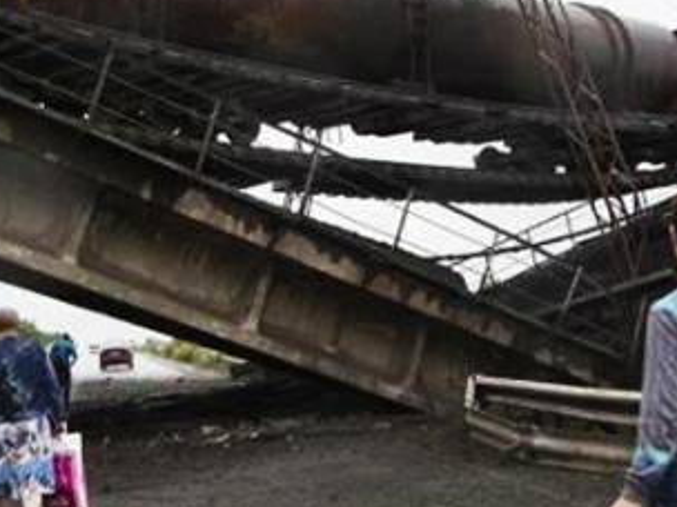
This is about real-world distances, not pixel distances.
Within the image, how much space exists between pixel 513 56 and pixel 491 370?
5.38 metres

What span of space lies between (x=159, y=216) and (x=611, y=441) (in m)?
5.91

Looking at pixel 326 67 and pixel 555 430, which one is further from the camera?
pixel 326 67

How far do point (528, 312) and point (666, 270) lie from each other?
200cm

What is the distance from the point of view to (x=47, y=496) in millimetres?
9391

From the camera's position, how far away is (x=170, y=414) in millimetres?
20210

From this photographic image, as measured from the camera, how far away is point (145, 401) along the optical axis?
77.4 feet

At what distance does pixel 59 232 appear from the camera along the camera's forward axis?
1488cm

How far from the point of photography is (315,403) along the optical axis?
19.4 metres

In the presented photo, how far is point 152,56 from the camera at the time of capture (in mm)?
15595

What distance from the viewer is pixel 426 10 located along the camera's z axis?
741 inches

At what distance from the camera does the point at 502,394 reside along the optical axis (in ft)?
49.7

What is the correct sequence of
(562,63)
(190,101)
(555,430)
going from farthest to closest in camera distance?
(562,63), (190,101), (555,430)

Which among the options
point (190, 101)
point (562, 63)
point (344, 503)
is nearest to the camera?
point (344, 503)

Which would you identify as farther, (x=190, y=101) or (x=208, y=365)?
(x=208, y=365)

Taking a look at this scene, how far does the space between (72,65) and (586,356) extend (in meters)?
7.36

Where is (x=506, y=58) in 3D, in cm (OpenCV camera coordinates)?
(249, -289, 1979)

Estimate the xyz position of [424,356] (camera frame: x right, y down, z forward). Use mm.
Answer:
(1065, 1287, 16646)

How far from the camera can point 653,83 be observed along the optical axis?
21687mm

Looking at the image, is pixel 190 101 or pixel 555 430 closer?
pixel 555 430

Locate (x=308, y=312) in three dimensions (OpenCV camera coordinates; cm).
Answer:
(-36, 71, 1607)

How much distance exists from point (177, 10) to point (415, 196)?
4.34 meters

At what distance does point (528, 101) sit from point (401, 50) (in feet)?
8.48
